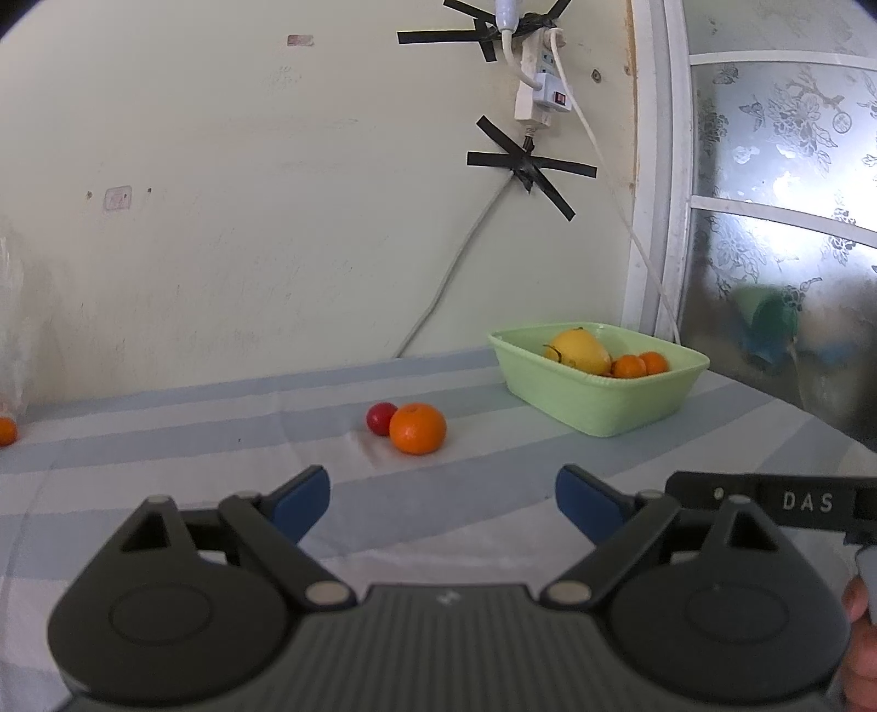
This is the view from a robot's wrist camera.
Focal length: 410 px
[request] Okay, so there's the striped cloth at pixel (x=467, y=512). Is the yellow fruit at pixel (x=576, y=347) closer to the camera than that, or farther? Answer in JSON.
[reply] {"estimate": "farther"}
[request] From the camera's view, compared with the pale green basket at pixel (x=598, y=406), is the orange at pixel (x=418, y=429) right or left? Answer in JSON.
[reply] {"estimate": "left"}
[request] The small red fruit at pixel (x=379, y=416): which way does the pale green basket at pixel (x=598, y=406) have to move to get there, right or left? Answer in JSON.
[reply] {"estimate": "left"}
